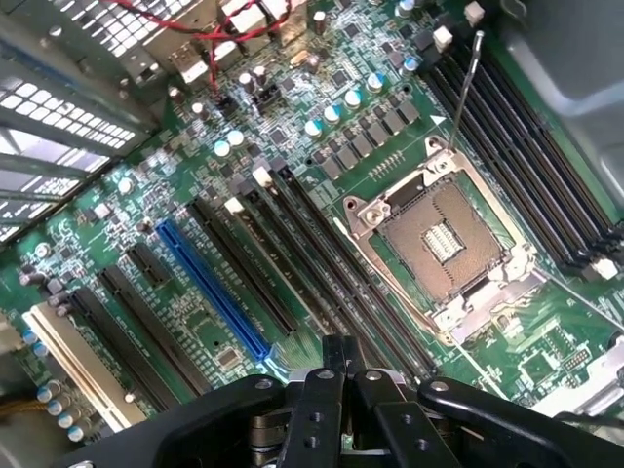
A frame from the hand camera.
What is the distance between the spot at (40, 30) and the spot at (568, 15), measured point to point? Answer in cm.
about 21.1 cm

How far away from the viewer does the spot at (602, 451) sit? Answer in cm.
about 7.5 cm

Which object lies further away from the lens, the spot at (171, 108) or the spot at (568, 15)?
the spot at (171, 108)

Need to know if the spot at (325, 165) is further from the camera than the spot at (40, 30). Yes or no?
yes

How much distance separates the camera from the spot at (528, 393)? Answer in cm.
about 21.7 cm

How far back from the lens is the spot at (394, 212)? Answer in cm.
about 20.9 cm

